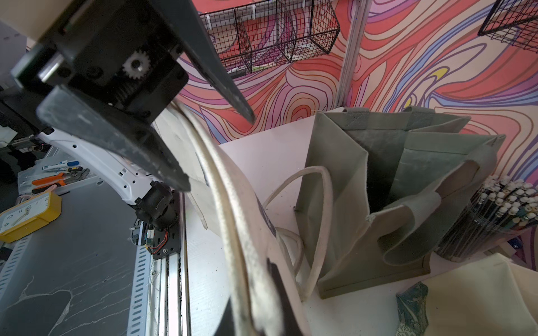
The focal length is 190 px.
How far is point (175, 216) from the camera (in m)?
0.55
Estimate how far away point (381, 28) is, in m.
0.60
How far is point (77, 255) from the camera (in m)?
0.53
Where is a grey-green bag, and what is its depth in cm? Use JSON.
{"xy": [408, 170], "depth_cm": 32.9}
